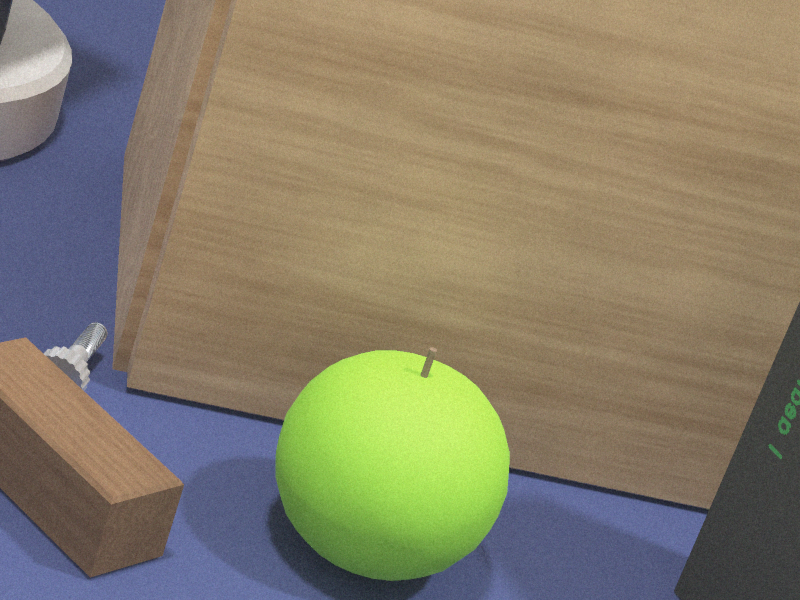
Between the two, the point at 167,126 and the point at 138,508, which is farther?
the point at 167,126

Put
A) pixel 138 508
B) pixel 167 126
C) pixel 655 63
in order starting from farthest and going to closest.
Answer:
pixel 167 126 → pixel 655 63 → pixel 138 508

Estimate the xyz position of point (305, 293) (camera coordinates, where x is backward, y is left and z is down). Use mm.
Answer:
(-824, 33, -2)

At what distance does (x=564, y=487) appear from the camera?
872 millimetres

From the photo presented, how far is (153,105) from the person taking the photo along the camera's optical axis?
91.7 cm

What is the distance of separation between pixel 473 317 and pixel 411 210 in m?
0.048

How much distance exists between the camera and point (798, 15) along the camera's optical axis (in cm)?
78.5

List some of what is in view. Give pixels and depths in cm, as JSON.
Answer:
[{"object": "block", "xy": [79, 467], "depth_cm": 73.7}]

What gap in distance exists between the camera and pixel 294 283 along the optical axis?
822 mm

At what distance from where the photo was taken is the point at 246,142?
0.793 metres

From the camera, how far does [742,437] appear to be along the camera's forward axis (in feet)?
2.628

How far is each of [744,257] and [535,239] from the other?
0.074 m

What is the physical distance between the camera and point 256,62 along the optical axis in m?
0.779

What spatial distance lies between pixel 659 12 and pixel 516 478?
186 mm

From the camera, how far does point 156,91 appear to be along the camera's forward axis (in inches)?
36.11

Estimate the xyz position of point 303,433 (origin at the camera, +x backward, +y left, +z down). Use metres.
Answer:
(-0.760, 0.031, 0.042)

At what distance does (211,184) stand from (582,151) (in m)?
0.125

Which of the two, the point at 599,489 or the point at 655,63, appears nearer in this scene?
the point at 655,63
